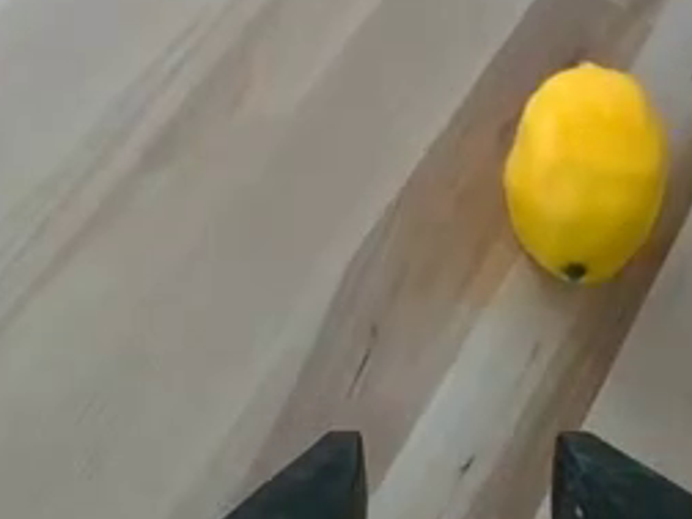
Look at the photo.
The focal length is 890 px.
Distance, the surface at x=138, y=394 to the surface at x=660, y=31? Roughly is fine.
The estimated distance from the surface at x=660, y=31 to the surface at x=138, y=394 is 24 cm.
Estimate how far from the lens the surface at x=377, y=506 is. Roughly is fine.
The distance between the lens and the surface at x=377, y=506 is 25 cm.
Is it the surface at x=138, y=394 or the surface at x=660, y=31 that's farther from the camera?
Given the surface at x=138, y=394 and the surface at x=660, y=31, the farther one from the lens is the surface at x=660, y=31.
